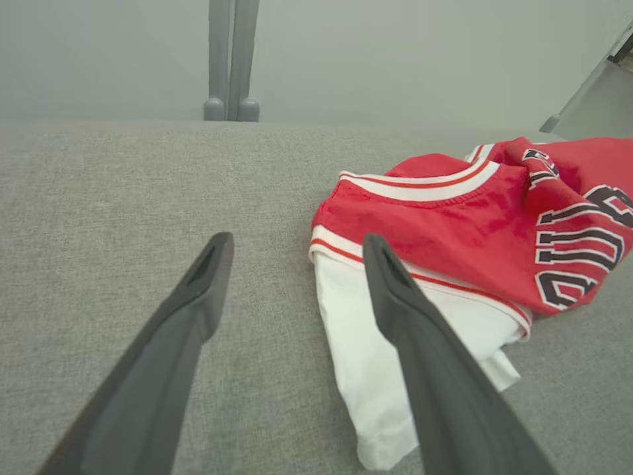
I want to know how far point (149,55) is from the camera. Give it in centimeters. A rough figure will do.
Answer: Approximately 49 cm.
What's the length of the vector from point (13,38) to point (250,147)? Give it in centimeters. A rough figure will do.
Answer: Approximately 44 cm.
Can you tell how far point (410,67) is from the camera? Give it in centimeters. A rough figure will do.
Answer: Approximately 69 cm.
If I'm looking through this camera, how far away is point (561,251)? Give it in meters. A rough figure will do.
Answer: Approximately 0.22 m.
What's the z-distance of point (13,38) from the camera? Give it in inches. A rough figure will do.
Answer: Approximately 16 in.
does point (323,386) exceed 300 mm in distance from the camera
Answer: Nope.
